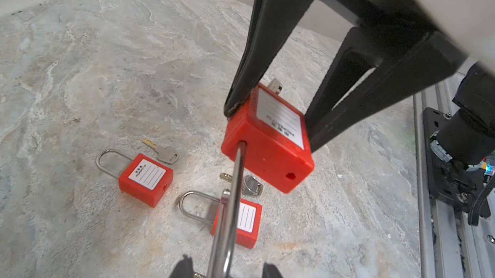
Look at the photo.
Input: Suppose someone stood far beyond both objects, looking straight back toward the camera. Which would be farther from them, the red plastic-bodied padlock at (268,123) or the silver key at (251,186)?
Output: The red plastic-bodied padlock.
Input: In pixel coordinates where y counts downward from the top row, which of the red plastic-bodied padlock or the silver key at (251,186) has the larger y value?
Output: The silver key.
